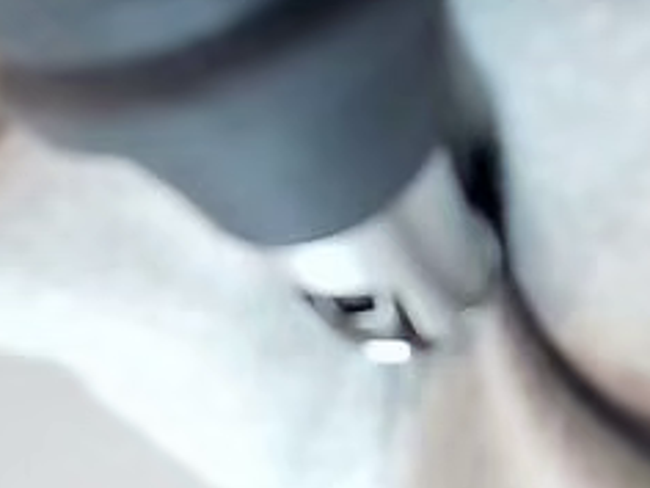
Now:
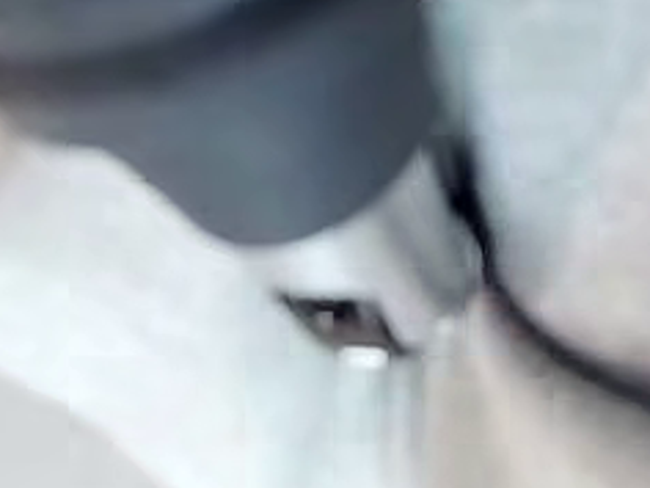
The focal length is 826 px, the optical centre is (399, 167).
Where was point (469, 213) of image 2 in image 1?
on the gripper
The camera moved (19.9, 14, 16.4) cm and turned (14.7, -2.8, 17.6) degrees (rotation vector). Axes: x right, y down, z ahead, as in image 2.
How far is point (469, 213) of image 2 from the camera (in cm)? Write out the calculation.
Same point in image 1: it moves with the camera, so can't triangulate
Depth ~ 9.6 cm
